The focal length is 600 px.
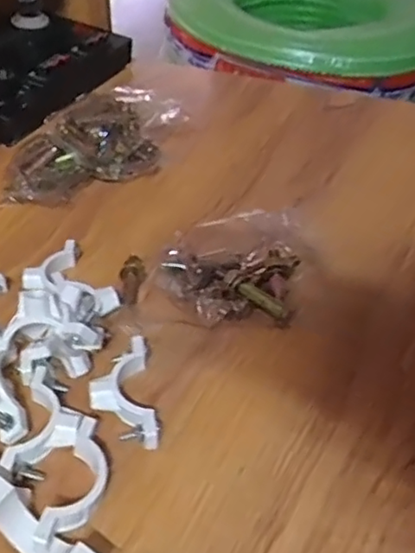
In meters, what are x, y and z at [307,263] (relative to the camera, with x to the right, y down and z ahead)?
(0.083, -0.012, 0.531)

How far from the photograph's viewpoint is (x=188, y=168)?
26.86 inches

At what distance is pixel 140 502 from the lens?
37.2 centimetres

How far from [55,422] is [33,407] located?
0.034 m

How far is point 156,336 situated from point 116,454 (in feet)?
0.363

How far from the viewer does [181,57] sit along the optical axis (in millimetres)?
1036

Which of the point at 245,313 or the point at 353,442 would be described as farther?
the point at 245,313

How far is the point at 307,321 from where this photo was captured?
1.653 ft

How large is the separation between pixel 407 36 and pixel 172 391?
86.9 centimetres

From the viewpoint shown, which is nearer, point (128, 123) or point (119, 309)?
point (119, 309)

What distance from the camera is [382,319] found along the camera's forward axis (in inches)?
20.61

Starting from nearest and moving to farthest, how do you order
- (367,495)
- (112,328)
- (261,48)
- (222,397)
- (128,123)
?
(367,495) → (222,397) → (112,328) → (128,123) → (261,48)

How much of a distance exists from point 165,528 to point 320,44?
80.4 centimetres

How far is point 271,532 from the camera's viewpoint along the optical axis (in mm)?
366

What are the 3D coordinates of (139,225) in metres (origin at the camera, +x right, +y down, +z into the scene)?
(-0.074, -0.055, 0.634)

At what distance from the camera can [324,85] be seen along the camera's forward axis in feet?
3.177

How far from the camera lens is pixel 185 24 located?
40.05 inches

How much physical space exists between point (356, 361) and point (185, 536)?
19.0 cm

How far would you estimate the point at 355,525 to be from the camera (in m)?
0.371

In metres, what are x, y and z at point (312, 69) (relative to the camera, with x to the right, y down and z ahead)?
(0.160, -0.325, 0.954)

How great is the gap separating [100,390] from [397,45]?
844 millimetres

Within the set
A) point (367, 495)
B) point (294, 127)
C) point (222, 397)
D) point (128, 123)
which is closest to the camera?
point (367, 495)

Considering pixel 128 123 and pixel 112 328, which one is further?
pixel 128 123
